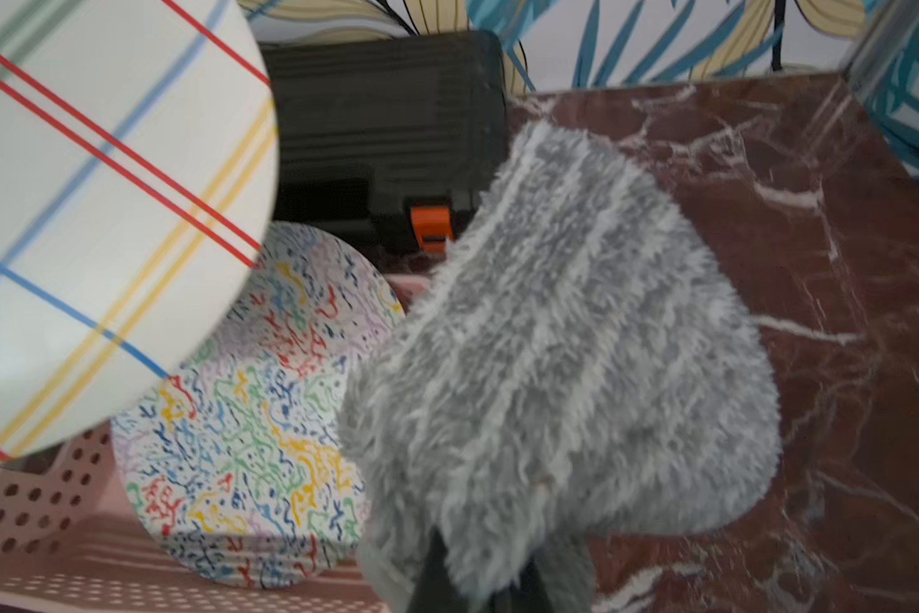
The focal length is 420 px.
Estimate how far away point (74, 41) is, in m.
0.18
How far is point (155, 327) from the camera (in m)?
0.18
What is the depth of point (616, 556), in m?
0.30
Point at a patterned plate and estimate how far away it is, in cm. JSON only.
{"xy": [241, 486], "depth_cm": 32.7}
